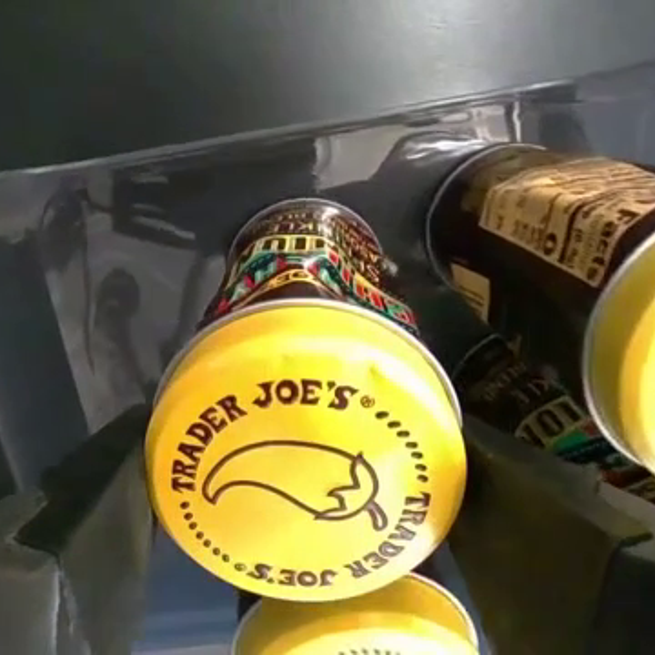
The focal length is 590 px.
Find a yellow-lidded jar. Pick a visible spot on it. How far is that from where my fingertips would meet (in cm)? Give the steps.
Where the fingertips would meet: at (298, 431), depth ≈ 10.9 cm
Yellow-lidded jar: at (301, 446), depth ≈ 8.3 cm
Ahead = object depth - fingertip depth = 8.3 - 10.9 = -2.6 cm
Right of the fingertips ≈ -0.2 cm
Down from the fingertips ≈ -0.2 cm
Total distance = sqrt(ahead^2 + right^2 + down^2) = sqrt((-2.6)^2 + (-0.2)^2 + (-0.2)^2) = 2.6 cm
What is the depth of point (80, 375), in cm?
21.1
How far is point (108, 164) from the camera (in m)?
0.185
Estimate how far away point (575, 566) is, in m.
0.065
